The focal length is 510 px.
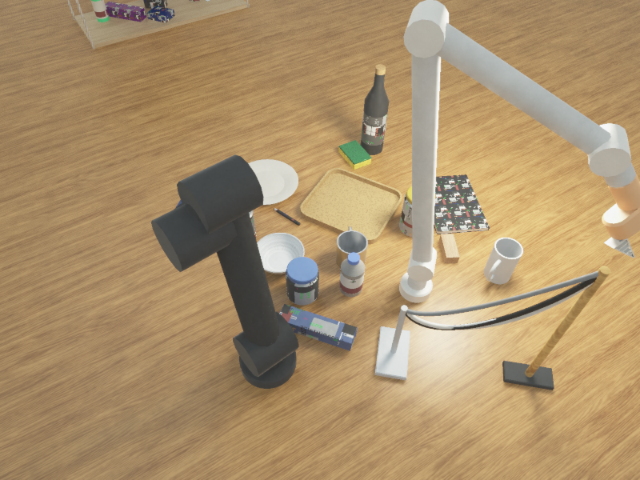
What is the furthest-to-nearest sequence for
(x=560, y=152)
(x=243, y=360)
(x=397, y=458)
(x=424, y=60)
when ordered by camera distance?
(x=560, y=152) → (x=243, y=360) → (x=397, y=458) → (x=424, y=60)

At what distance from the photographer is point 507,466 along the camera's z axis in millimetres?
1059

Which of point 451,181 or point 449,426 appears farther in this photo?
point 451,181

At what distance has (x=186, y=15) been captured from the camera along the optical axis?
225.8 cm

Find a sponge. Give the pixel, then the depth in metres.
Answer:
(354, 154), 1.647 metres

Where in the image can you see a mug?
[350, 246]

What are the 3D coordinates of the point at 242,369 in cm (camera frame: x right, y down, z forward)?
(-17.6, 29.4, 115.6)

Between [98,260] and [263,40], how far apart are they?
4.072ft

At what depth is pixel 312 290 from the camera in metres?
1.263

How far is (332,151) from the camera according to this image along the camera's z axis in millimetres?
1699

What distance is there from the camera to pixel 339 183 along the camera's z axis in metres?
1.596

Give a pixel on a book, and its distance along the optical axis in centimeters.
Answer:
(457, 206), 152.3 centimeters

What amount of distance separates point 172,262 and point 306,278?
416mm

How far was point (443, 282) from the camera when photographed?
1.360 meters

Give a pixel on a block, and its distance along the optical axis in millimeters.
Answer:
(449, 249), 1398 millimeters

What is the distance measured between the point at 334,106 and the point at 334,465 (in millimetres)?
1250

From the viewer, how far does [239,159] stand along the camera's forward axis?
854mm

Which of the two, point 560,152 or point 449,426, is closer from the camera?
point 449,426

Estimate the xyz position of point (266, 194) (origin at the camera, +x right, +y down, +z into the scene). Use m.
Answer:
(-0.166, -0.141, 1.560)

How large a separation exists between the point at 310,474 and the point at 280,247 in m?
0.599

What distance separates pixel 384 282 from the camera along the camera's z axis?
135.6cm
